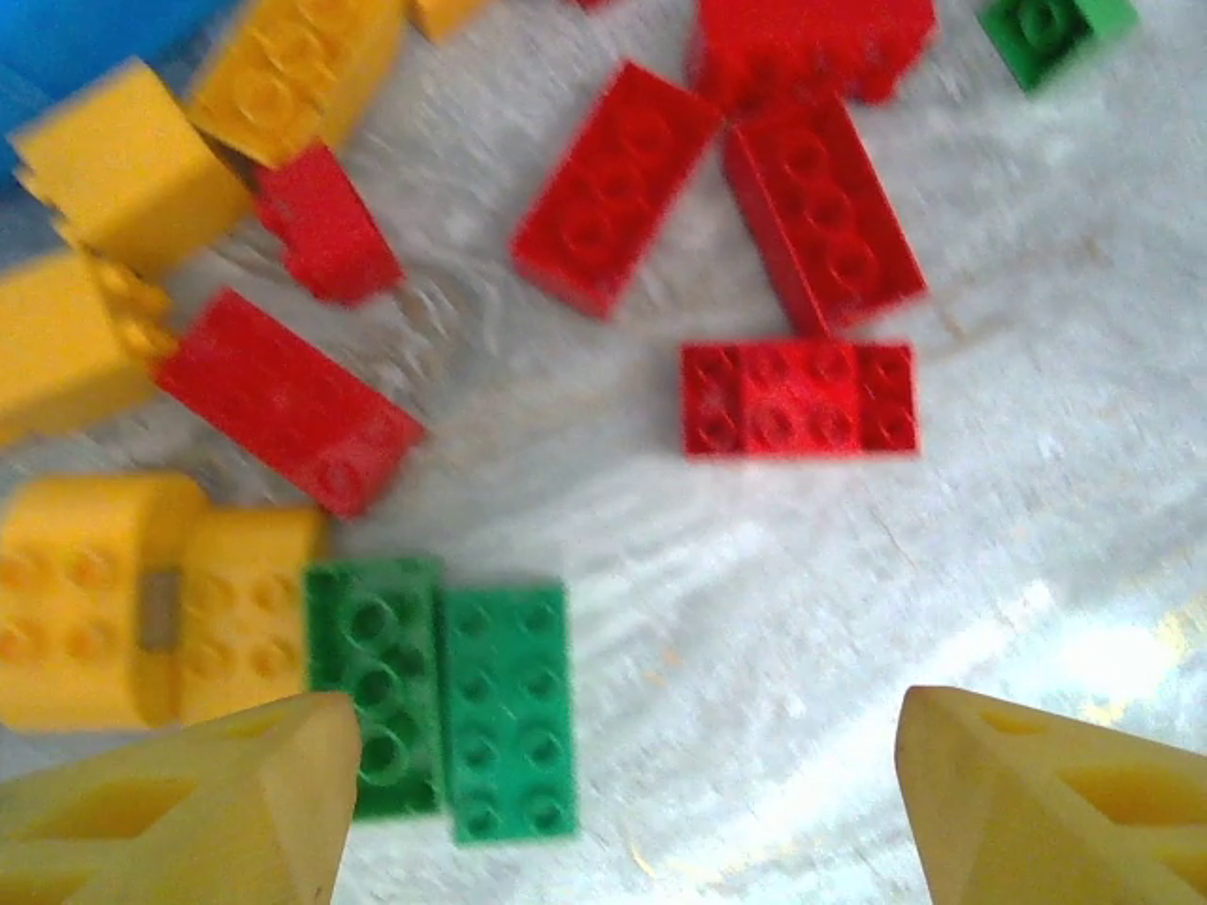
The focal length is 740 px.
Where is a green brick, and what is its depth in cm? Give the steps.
Pixel: (370, 611)
Opposite edges: (372, 560), (377, 817)
Apparent size = sqrt((377 - 372)**2 + (817 - 560)**2) = 257 px
Real size ~ 6.3 cm
Distance from the camera = focal length * real size / apparent size = 740 * 6.3 / 257 = 18.1 cm
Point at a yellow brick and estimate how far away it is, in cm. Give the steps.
Pixel: (140, 189)
Opposite edges: (58, 230), (192, 128)
Apparent size = sqrt((192 - 58)**2 + (230 - 128)**2) = 168 px
Real size ~ 4.2 cm
Distance from the camera = focal length * real size / apparent size = 740 * 4.2 / 168 = 18.5 cm
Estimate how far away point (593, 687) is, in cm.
20.5
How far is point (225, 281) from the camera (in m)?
0.213
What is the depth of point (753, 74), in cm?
20.3
